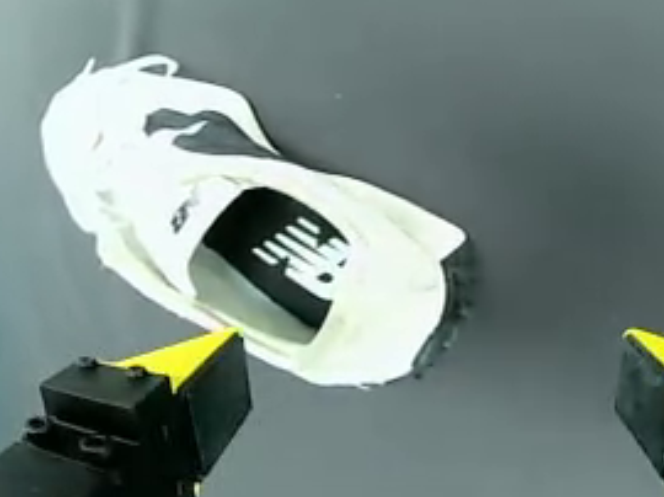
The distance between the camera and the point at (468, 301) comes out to 25.8 centimeters.
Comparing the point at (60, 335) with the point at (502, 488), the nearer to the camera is the point at (502, 488).
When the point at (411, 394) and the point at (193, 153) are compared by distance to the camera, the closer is the point at (193, 153).
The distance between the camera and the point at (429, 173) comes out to 26.6 centimeters.
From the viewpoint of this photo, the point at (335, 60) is 28.6 centimeters away.
